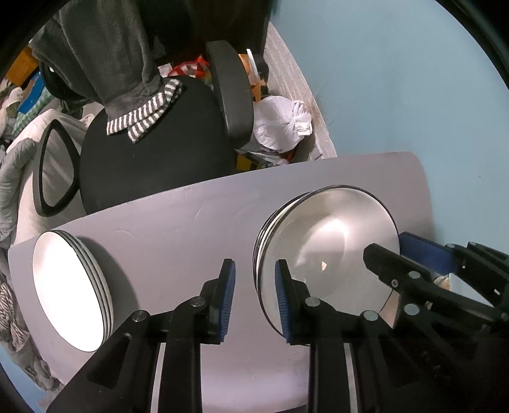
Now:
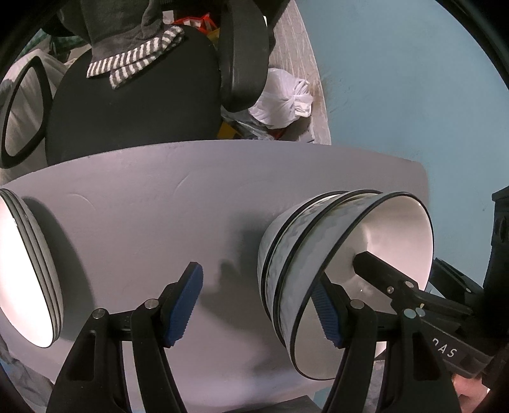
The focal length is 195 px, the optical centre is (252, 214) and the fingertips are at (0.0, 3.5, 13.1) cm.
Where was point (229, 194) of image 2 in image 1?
[232, 215]
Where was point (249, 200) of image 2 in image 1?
[248, 218]
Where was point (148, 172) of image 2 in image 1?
[172, 209]
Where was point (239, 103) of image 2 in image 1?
[238, 141]
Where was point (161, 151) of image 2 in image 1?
[179, 193]
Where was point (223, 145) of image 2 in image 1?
[225, 180]
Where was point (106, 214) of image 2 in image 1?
[145, 242]
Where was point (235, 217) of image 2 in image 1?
[240, 232]
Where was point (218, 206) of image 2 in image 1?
[226, 226]
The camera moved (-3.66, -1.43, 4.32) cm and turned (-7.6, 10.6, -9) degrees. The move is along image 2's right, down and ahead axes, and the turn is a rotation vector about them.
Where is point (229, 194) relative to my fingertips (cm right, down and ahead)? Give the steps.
Same point in image 1: (232, 215)
Lens distortion: small
Without the rotation = (232, 215) rotated by (7.6, -10.6, 9) degrees = (196, 182)
Disparity in x = 196 − 229 = -33 px
Pixels from centre = 196 − 252 = -56 px
Depth = (focal length × move right − pixels from centre × move ahead) ÷ disparity = (195 × (-3.66) − (-56) × 4.32) ÷ (-33) = (-713.7 − (-241.92)) ÷ (-33) = -471.78 ÷ (-33) = 14.3 cm
Right of the camera = (x − centre x) × depth ÷ focal length = (229 − 252) × 14.3 ÷ 195 = -1.7 cm
Down from the camera = (y − centre y) × depth ÷ focal length = (194 − 214) × 14.3 ÷ 195 = -1.5 cm
From the fingertips = (right, down, depth) − fingertips = (-1.7, -1.5, 14.3) − (0.0, 3.5, 13.1) = (-1.7, -5.0, 1.2) cm
Between the fingers? no
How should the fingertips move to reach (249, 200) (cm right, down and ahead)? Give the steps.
Same point in image 1: (248, 218)
Lens distortion: small
Without the rotation = (248, 218) rotated by (7.6, -10.6, 9) degrees = (213, 188)
Disparity in x = 213 − 249 = -36 px
Pixels from centre = 213 − 252 = -39 px
Depth = (focal length × move right − pixels from centre × move ahead) ÷ disparity = (195 × (-3.66) − (-39) × 4.32) ÷ (-36) = (-713.7 − (-168.48)) ÷ (-36) = -545.22 ÷ (-36) = 15.1 cm
Right of the camera = (x − centre x) × depth ÷ focal length = (249 − 252) × 15.1 ÷ 195 = -0.2 cm
Down from the camera = (y − centre y) × depth ÷ focal length = (200 − 214) × 15.1 ÷ 195 = -1.1 cm
From the fingertips = (right, down, depth) − fingertips = (-0.2, -1.1, 15.1) − (0.0, 3.5, 13.1) = (-0.2, -4.6, 2.0) cm
Between the fingers? no
